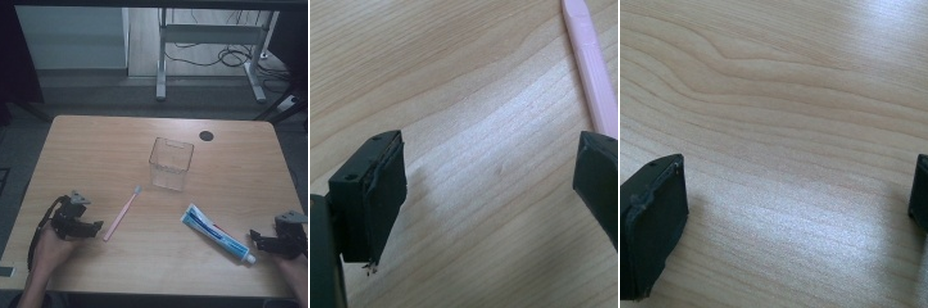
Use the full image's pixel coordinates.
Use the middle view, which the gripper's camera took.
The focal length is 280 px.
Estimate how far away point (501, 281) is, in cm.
11.5
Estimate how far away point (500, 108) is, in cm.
13.5
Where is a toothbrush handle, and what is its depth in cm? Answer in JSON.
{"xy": [595, 77], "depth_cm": 13.8}
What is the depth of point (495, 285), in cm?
11.4
